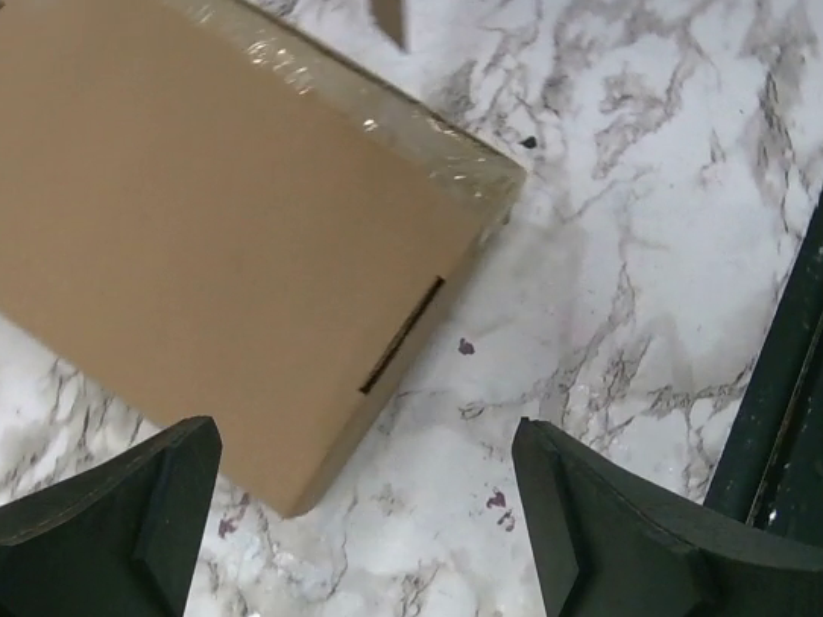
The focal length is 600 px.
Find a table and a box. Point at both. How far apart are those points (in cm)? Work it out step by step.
Table: at (630, 322), depth ≈ 31.3 cm
Box: at (173, 216), depth ≈ 26.2 cm
Offset across the image ≈ 22.7 cm
Depth offset = 31.3 − 26.2 = 5.1 cm
Total distance = √(offset across the image² + depth offset²) = √(22.7² + 5.1²) = 23.3 cm
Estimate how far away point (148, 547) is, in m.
0.11
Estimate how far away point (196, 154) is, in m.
0.27
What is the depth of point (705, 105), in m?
0.34
